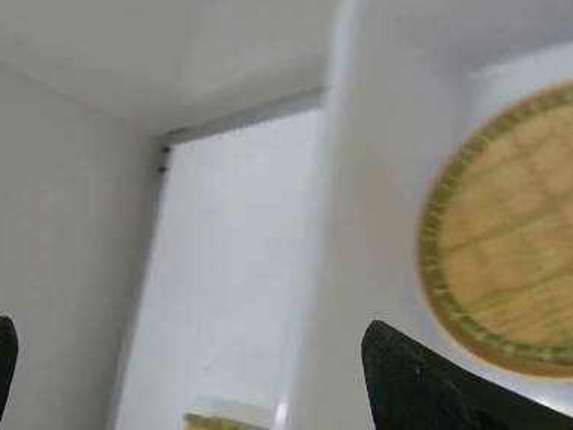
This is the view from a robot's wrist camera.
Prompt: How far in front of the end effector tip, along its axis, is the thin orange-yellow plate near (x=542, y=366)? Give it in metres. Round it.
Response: 0.09 m.

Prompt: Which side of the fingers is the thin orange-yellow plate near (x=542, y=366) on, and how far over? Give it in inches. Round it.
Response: 8 in to the right.

